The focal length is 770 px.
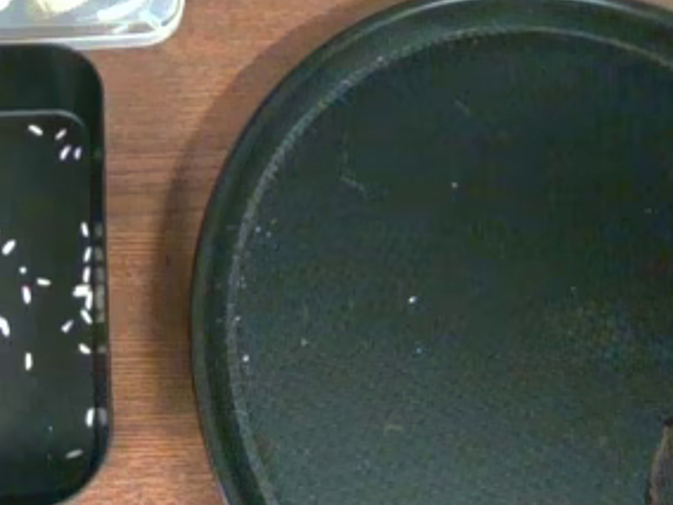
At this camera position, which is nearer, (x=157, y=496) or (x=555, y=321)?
(x=157, y=496)

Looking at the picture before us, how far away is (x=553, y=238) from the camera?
0.37 metres

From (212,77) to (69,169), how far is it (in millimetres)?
84

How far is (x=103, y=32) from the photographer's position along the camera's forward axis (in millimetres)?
362

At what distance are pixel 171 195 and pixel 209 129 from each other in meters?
0.04

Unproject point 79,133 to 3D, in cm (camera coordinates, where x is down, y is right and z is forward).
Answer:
(-5.5, -11.9, 34.5)

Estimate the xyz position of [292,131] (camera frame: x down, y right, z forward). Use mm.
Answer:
(-58, -21, 364)

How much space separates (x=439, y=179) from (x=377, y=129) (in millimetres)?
38

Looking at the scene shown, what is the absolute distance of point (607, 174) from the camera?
392 mm

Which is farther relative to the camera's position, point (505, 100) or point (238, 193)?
point (505, 100)

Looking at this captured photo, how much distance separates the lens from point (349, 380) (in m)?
0.33

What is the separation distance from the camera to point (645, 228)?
385 millimetres

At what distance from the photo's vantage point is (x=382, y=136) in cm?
37.5

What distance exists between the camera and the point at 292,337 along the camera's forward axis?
1.089 feet

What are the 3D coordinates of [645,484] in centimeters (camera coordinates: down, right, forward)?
(9.7, 12.9, 34.0)

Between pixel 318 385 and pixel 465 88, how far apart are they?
171 mm

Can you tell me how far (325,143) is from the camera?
36.7 centimetres

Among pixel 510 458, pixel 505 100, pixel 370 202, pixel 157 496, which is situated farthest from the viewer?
pixel 505 100

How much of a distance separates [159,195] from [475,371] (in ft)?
0.52

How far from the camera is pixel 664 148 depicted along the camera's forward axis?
404 mm

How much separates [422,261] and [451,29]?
0.427 ft

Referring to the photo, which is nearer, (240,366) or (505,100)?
(240,366)

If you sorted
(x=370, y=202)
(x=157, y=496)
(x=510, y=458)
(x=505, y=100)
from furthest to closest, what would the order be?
(x=505, y=100)
(x=370, y=202)
(x=510, y=458)
(x=157, y=496)
